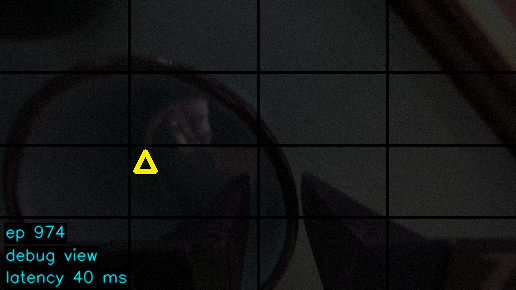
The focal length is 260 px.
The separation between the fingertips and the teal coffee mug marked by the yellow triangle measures 9.9 cm.
